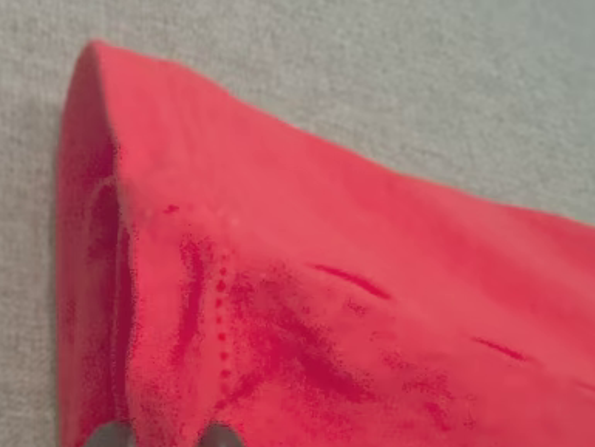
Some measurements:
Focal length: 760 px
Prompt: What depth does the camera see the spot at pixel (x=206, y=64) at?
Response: roughly 17.7 centimetres

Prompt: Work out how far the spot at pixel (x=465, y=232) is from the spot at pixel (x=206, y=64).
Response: roughly 6.8 centimetres

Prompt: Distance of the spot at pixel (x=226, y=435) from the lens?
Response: roughly 9.6 centimetres

